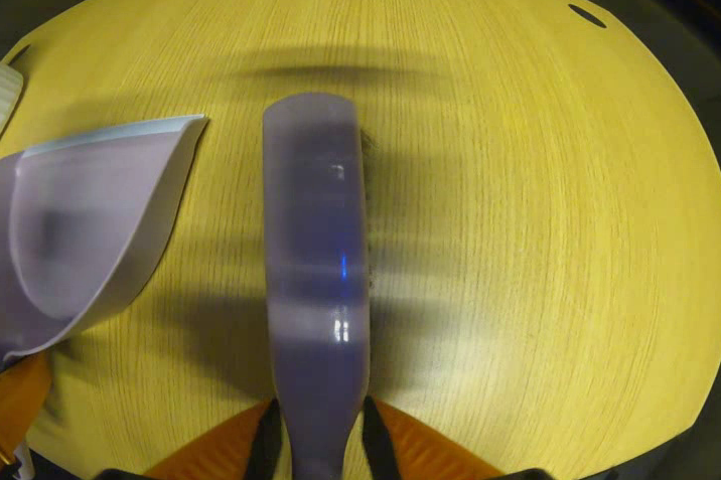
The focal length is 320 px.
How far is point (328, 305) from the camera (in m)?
0.105
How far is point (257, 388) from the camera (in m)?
0.143
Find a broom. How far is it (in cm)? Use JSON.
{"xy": [315, 253], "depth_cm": 10.5}
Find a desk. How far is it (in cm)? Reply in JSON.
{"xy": [524, 212], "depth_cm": 11.9}
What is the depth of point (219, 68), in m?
0.133
